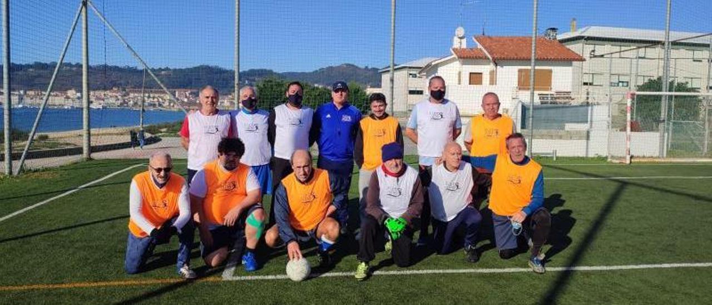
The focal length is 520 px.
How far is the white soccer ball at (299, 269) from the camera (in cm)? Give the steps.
Edges: (285, 269), (311, 269)
True size ≈ 22.6 cm
Size in pixels = 311 - 285 = 26 px
Distance from the camera = focal length · true size / size in pixels = 520 · 22.6 / 26 = 452.0 cm
